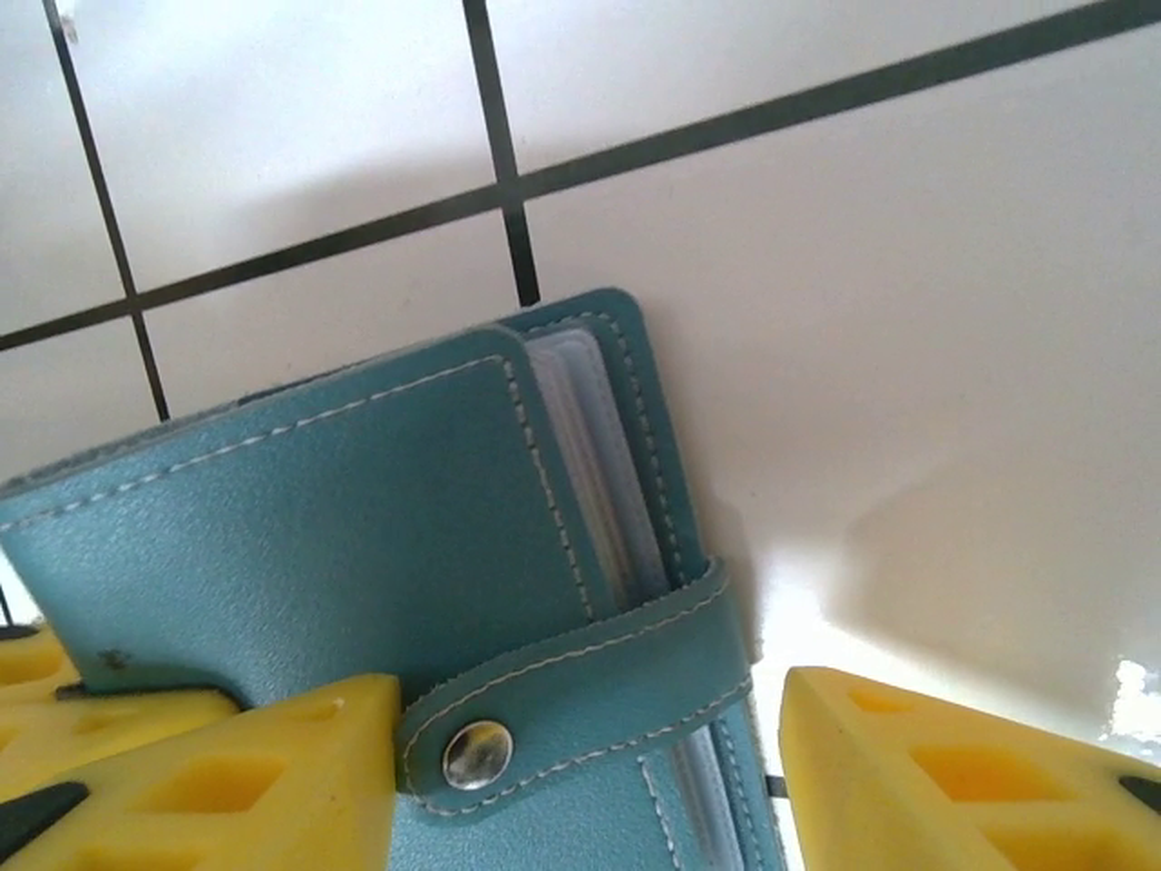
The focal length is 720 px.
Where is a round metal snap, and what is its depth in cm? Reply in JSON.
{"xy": [478, 753], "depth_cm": 8.8}
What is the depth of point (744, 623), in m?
0.11
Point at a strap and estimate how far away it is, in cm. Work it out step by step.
Pixel: (623, 685)
Edges: (399, 781), (739, 632)
Span in pixels = √((739 − 399)² + (781 − 632)²) = 371 px
True span ≈ 4.9 cm
Depth = focal length × true span / span in pixels = 720 × 4.9 / 371 = 9.5 cm
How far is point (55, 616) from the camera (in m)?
0.09
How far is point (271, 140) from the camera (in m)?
0.13
